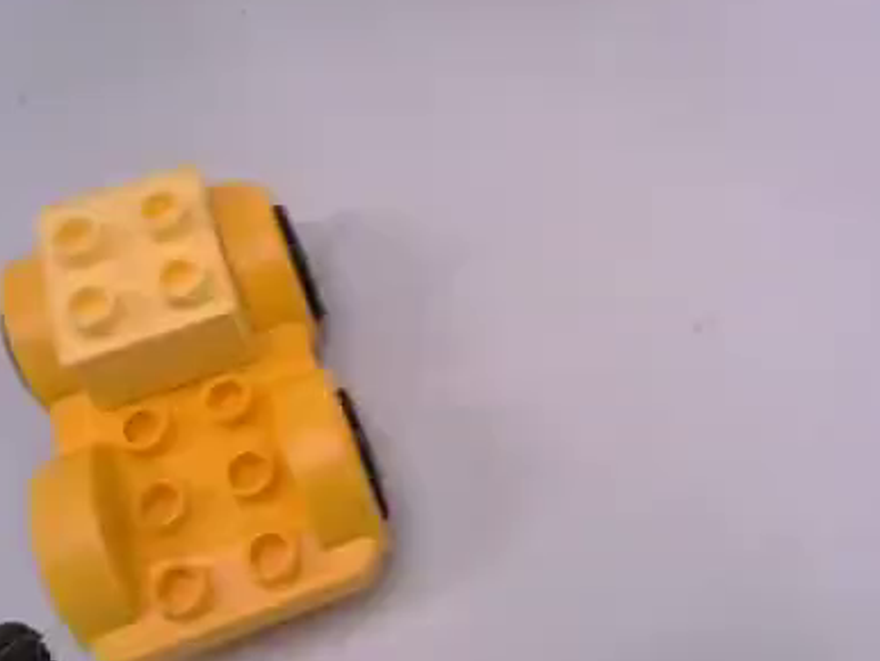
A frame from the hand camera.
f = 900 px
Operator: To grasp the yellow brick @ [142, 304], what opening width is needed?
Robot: approx. 32 mm
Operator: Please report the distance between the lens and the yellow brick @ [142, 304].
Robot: approx. 160 mm
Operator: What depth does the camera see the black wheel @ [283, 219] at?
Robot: approx. 188 mm
